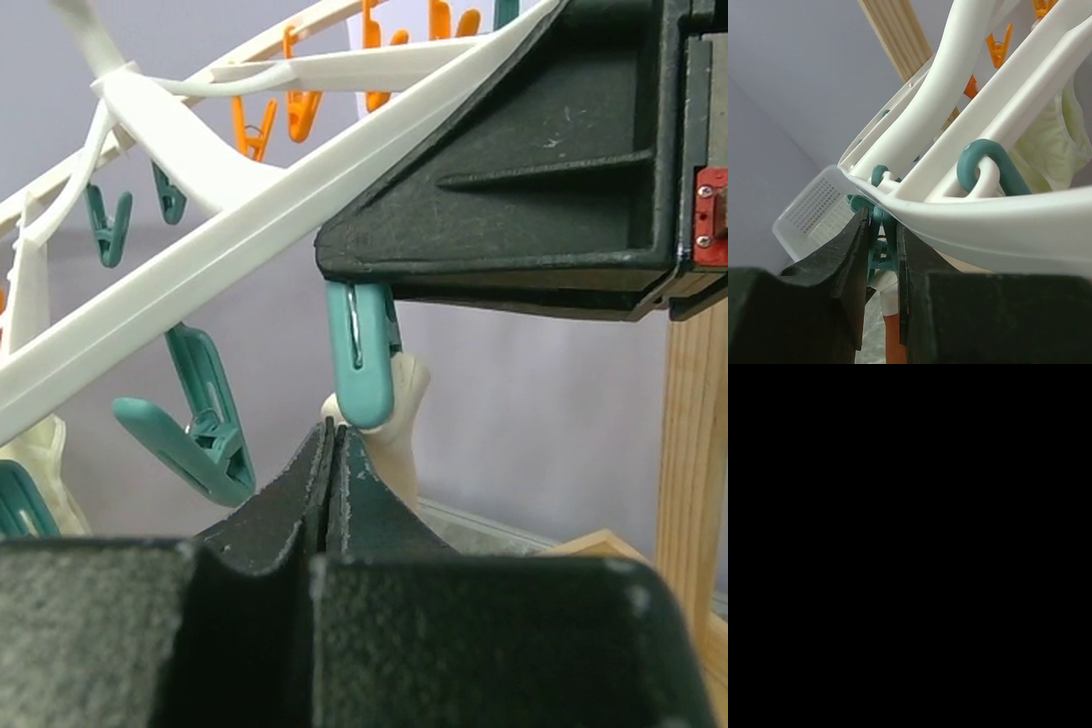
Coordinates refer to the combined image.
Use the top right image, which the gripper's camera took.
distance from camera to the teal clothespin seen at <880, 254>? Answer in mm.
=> 142 millimeters.
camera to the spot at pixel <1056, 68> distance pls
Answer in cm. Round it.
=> 14 centimeters.
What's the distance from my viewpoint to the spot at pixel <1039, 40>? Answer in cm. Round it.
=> 15 centimeters.
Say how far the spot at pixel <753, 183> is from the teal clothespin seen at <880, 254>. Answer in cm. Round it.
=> 79 centimeters.
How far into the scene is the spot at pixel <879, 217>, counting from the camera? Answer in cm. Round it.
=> 14 centimeters.
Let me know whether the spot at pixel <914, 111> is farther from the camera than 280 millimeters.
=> No.
